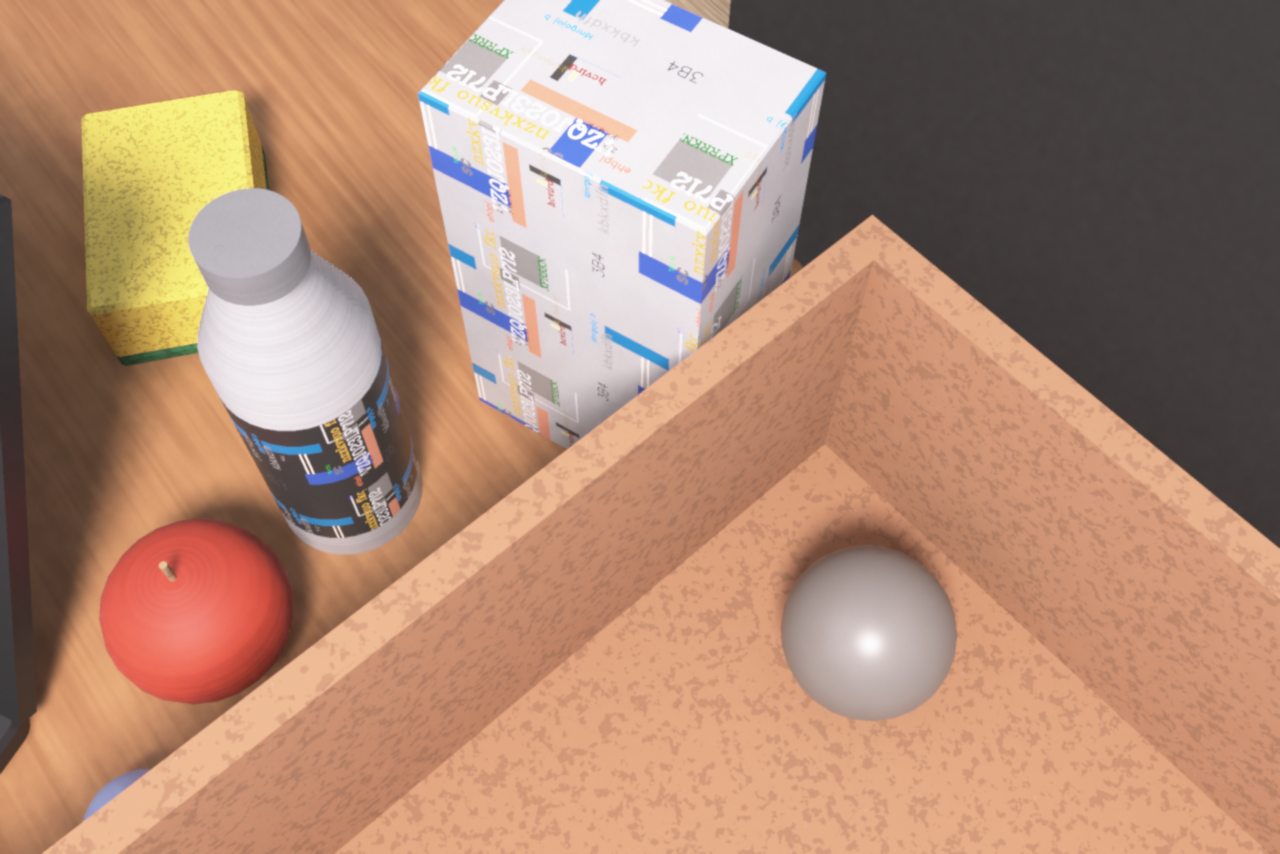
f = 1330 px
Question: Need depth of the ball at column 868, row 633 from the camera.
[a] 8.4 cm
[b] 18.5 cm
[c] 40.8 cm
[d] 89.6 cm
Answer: c

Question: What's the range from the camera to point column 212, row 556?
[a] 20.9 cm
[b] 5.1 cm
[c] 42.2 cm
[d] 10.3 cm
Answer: c

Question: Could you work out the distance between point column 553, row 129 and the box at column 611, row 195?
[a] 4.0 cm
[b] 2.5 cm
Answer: b

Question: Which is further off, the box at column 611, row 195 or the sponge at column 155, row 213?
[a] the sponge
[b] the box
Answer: a

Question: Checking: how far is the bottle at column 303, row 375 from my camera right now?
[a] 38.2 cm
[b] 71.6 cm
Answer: a

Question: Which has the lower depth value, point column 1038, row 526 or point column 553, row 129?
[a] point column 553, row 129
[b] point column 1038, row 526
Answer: a

